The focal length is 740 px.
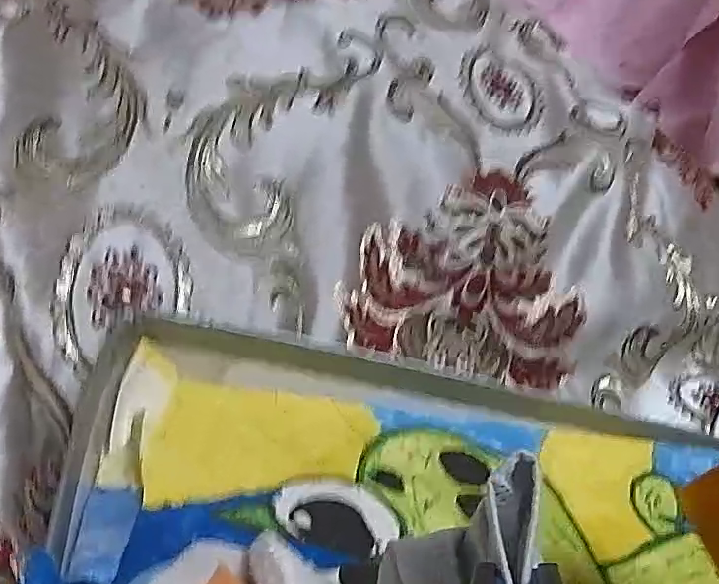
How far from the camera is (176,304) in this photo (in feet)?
1.04

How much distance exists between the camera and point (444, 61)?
466 mm

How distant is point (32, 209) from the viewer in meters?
0.31

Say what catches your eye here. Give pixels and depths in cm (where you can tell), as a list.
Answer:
- silver brocade bedspread (273, 171): 37.0 cm
- shallow grey tray (352, 366): 32.4 cm
- thin grey folded cloth (504, 516)

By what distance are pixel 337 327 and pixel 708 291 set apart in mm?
284

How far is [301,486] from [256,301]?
9.6cm

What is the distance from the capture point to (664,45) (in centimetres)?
75.2

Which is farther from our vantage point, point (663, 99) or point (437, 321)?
point (663, 99)

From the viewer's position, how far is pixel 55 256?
0.30 m

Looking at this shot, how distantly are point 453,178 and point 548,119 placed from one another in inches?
3.81

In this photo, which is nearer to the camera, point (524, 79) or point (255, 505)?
point (255, 505)

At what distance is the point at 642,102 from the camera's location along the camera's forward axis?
74.9cm

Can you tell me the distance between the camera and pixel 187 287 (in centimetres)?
32.4

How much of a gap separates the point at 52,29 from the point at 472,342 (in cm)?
30.3

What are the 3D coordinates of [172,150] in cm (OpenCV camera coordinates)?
(-9.2, -7.0, 34.9)

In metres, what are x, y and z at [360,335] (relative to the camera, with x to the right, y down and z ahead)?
(0.001, 0.022, 0.382)

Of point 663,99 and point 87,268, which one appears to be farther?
point 663,99

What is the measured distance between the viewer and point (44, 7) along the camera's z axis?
38.7 centimetres
